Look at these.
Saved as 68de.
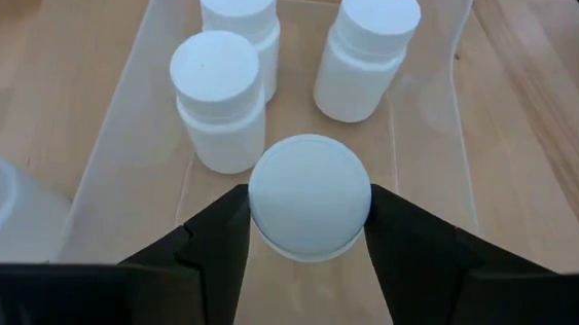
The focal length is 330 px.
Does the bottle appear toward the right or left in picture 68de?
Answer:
Right.
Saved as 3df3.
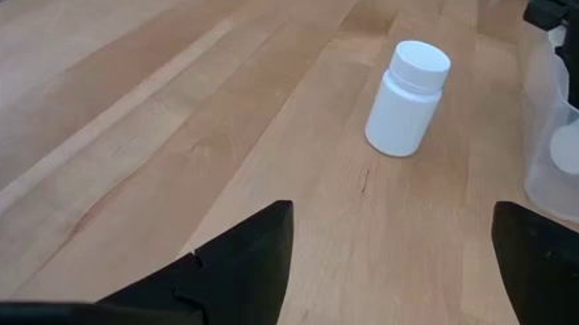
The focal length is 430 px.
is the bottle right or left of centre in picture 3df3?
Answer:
Right.
